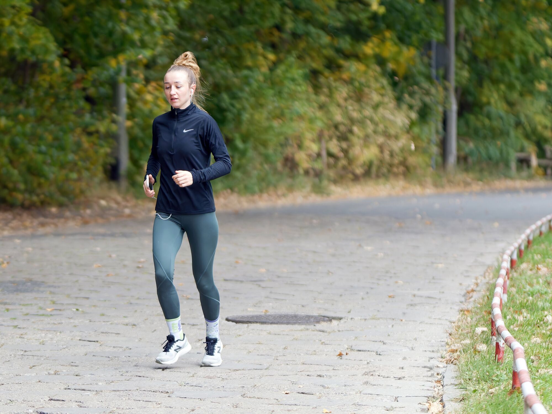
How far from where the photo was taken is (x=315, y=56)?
5566 cm

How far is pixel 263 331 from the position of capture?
48.5 feet

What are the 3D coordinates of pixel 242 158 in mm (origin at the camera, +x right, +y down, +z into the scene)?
(-857, -1248, 48125)

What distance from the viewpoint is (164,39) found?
40344 mm

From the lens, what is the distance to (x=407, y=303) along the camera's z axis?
17422mm

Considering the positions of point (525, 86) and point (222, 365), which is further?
point (525, 86)

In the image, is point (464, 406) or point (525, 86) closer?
point (464, 406)

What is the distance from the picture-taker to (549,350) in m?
12.5

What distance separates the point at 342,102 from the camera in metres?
56.3

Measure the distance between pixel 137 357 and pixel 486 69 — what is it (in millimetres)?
56573

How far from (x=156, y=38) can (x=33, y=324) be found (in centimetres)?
2081

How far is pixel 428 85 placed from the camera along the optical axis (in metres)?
61.6

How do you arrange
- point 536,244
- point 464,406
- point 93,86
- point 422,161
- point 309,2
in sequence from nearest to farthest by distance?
1. point 464,406
2. point 536,244
3. point 93,86
4. point 309,2
5. point 422,161

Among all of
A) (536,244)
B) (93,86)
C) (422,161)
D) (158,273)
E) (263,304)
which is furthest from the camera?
(422,161)

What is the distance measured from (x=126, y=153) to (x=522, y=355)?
32424 mm

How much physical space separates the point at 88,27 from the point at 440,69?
30046 mm

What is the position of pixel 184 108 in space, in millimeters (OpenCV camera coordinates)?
(-592, -640, 12117)

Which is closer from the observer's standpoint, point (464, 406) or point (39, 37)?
point (464, 406)

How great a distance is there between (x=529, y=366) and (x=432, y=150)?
51329mm

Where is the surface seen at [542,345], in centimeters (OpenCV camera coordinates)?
(184, 96, 1288)

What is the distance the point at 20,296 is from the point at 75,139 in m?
19.4

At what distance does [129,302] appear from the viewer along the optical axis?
688 inches

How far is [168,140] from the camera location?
1201cm
